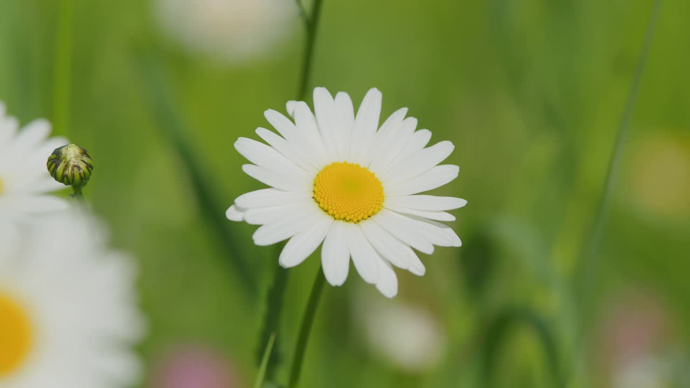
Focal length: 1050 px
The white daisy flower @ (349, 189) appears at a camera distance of 0.208 metres.
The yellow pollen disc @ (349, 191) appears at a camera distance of 0.208 metres.
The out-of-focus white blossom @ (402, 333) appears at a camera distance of 0.375 metres.
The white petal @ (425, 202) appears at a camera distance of 0.206 metres.
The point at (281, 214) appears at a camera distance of 0.199 metres.
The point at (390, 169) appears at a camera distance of 0.214 metres.
